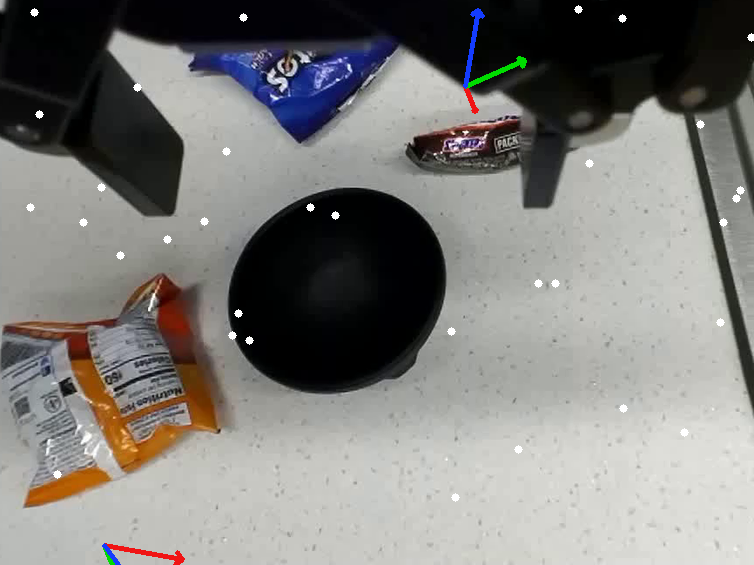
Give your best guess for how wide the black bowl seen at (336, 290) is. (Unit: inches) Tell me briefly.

About 4.7 in, judging by the image.

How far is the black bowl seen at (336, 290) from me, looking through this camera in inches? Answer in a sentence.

The camera is 14.8 in from the black bowl seen at (336, 290).

